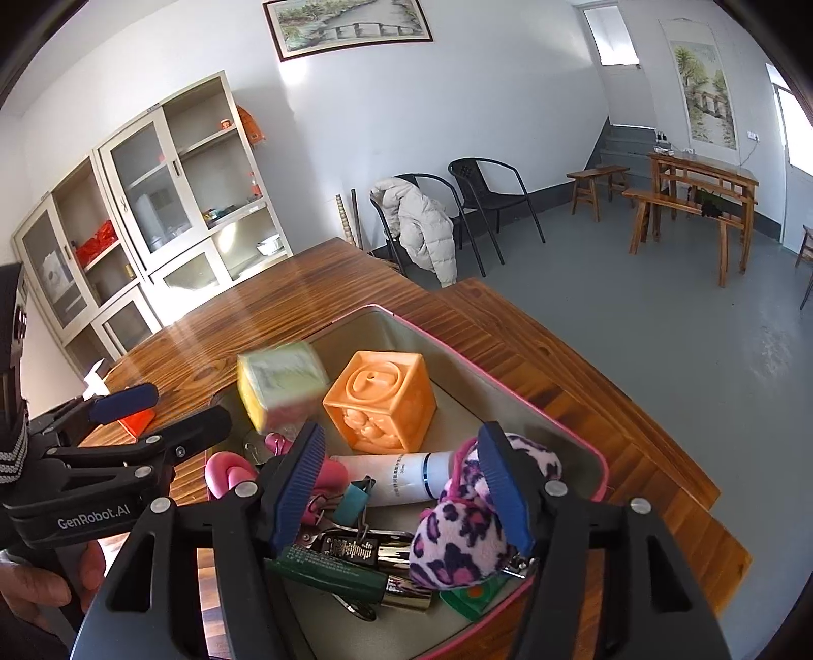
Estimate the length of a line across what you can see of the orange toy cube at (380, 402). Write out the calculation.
Real size ≈ 8.2 cm
Edge pixels: (323, 400), (436, 405)
Size in the image = √((436 − 323)² + (405 − 400)²) = 113 px
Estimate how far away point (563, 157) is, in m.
2.58
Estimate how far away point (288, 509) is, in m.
0.07
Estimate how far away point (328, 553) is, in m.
0.14
